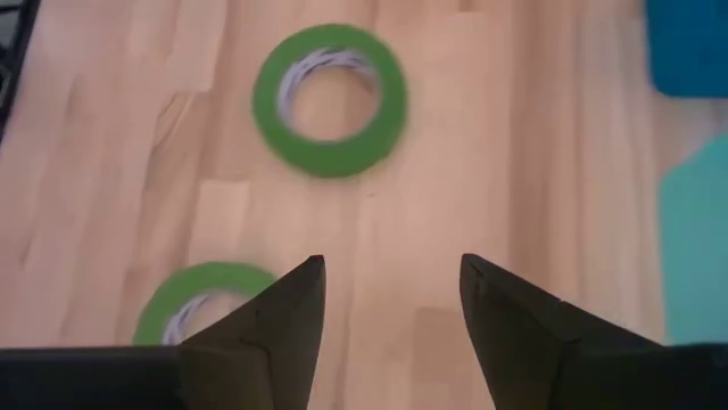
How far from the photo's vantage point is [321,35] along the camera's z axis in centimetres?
29.4

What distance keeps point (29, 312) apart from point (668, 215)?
1.610 ft

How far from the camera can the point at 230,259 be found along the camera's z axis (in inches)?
11.32

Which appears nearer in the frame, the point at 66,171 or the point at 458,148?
the point at 458,148

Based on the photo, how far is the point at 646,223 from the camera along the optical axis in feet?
0.856

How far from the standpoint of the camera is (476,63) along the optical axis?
11.76 inches

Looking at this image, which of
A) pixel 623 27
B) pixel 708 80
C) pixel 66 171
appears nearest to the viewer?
pixel 708 80

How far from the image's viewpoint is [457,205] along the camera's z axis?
0.278 m

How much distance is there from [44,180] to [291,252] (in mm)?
234

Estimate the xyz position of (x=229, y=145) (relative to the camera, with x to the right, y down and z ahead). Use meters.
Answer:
(-0.110, -0.052, 0.308)

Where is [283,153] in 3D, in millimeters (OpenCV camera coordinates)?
(-59, -42, 283)

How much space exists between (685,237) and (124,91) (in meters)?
0.452

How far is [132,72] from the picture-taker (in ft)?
1.095

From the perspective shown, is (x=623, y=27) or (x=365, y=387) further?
(x=623, y=27)

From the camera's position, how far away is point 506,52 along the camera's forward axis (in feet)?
0.977

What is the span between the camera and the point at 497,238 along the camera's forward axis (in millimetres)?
270

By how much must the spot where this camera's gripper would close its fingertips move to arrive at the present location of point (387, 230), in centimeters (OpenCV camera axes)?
(0.9, -0.1, 17.0)

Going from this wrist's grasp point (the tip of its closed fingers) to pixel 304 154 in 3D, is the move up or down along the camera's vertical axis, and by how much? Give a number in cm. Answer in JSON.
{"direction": "up", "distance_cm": 5.9}

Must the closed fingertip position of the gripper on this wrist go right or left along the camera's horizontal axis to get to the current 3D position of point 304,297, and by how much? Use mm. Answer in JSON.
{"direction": "left", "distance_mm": 22}

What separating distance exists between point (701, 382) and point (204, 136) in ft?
1.086

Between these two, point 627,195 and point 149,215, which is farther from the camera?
point 149,215

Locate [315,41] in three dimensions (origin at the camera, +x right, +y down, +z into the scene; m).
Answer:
(-0.036, -0.133, 0.294)

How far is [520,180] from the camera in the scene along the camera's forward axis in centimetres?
27.7

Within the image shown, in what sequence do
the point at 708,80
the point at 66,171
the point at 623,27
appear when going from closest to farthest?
the point at 708,80 < the point at 623,27 < the point at 66,171

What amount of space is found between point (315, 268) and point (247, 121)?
24.8cm

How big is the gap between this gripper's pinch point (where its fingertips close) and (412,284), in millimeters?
167

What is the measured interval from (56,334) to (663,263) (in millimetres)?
456
